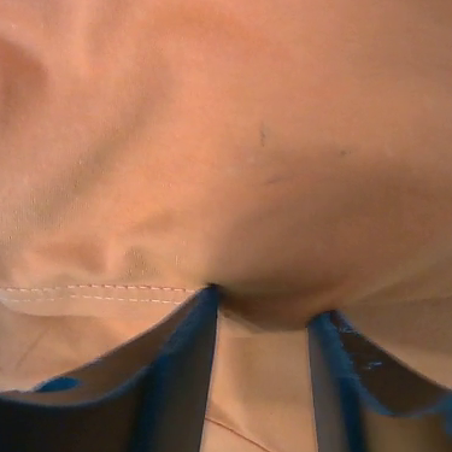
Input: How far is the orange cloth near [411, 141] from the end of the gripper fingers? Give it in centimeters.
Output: 6.6 cm
